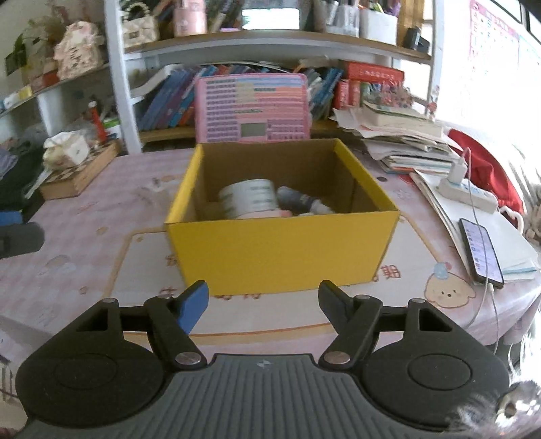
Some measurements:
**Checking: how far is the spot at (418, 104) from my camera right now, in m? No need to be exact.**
Close to 0.66 m.

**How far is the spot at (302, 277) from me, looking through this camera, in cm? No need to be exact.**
I'd say 29 cm.

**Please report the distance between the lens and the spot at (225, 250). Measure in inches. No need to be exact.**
Its depth is about 10 in.

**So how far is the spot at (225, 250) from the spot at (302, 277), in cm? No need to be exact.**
Close to 10 cm.

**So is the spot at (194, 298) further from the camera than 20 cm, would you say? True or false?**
False

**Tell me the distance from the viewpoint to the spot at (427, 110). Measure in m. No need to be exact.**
About 0.61 m.

